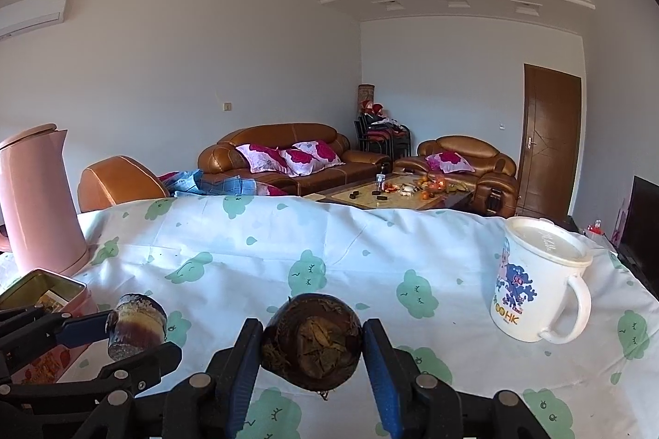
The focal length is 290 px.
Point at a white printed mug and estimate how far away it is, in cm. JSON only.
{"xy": [543, 260], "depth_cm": 17.2}
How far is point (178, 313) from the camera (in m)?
0.255
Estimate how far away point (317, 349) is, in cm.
10.4
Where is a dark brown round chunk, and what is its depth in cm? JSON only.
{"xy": [311, 344], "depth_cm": 10.5}
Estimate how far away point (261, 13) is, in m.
2.398
